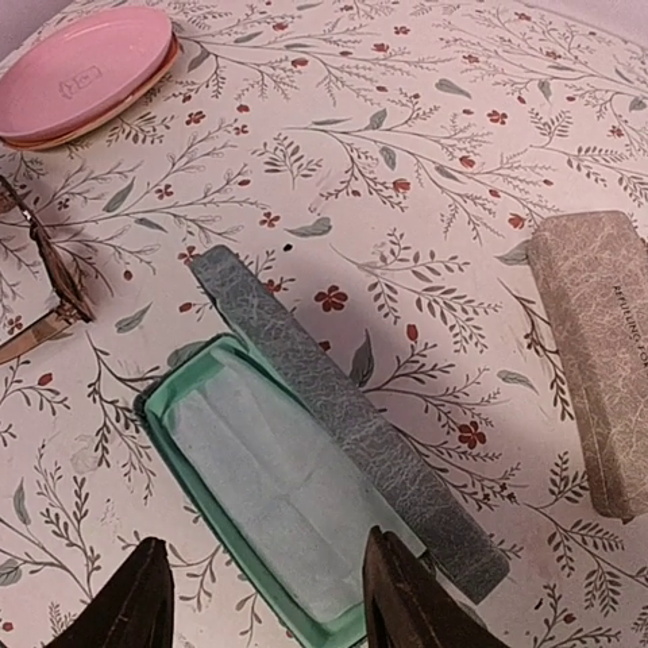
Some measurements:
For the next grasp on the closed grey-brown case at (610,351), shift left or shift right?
right

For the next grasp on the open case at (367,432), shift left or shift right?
right

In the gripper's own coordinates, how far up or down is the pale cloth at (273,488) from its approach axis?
7 cm down

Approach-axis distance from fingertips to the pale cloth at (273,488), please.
about 9 cm

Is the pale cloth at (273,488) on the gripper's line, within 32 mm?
nope

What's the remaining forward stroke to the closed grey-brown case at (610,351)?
about 9 cm

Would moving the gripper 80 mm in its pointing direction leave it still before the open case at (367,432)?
nope

